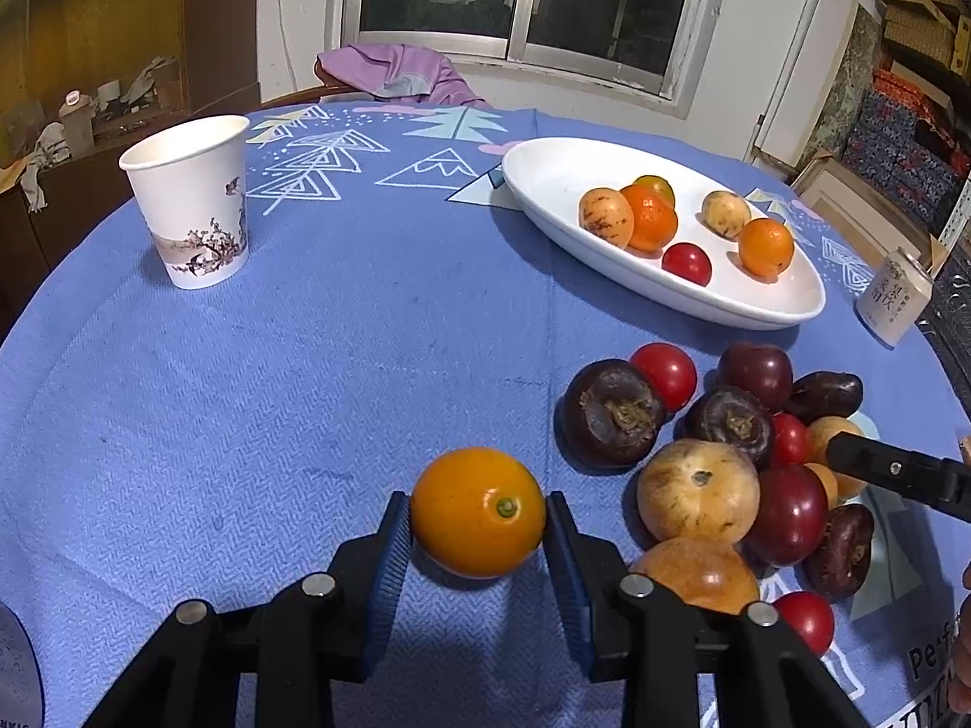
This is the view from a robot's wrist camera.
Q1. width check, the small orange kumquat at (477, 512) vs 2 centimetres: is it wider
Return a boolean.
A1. True

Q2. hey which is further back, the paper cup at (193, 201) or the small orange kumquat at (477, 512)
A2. paper cup

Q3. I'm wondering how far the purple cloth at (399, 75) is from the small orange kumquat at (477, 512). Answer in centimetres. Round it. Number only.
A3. 108

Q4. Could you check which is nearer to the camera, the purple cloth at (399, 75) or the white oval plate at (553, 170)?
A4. white oval plate

